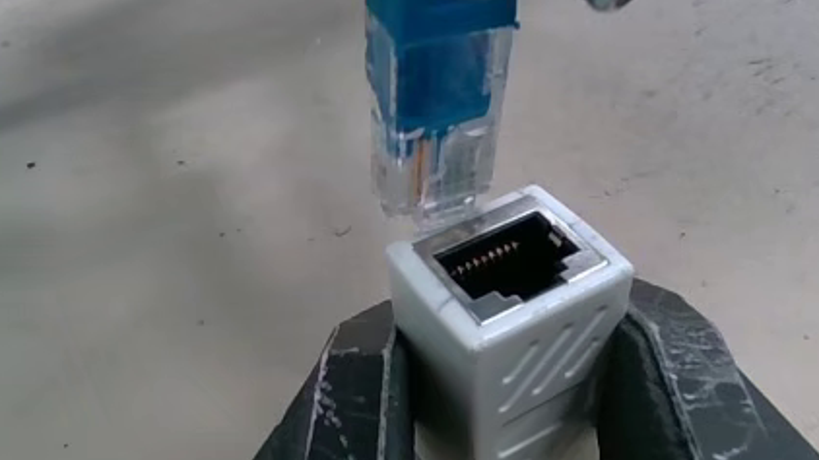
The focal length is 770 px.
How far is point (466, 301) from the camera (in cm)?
7.3
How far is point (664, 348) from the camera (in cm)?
7.5
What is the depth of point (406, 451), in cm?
7.5
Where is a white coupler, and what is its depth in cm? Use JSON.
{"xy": [509, 342], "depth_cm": 7.1}
